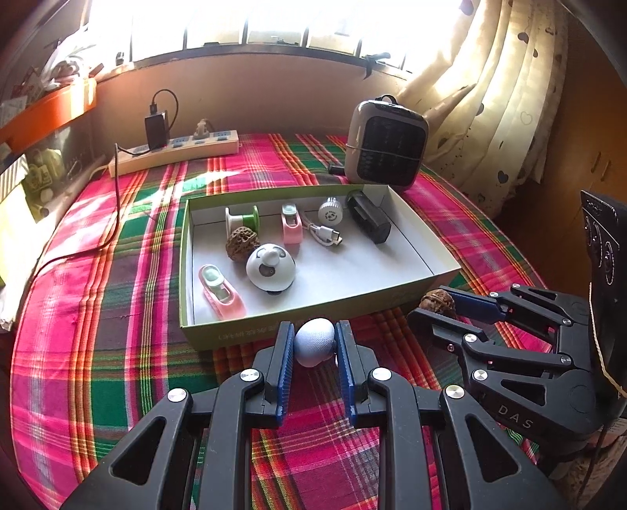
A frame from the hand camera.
[request] Need to know how much deeper pixel column 173, row 161 is than pixel column 118, row 303. Tell me briefly.
[reply] 17.9 centimetres farther.
[request] Taking the pale egg-shaped ball seen at column 314, row 340 as the reference, how far behind it is pixel column 336, row 385 in depth? Tell me briefly.
[reply] Looks like 4.5 centimetres.
[request] I'd like the distance from the camera to pixel column 341, row 412. Tell me briefly.
[reply] Estimated at 14.0 centimetres.
[request] Checking: how far is pixel column 231, row 73 from my camera right now? Tell me briefly.
[reply] Depth: 38.7 centimetres.
[request] For this image, is the camera closer to pixel column 380, row 116 or not, when compared with pixel column 423, row 419? Yes or no?
[reply] no
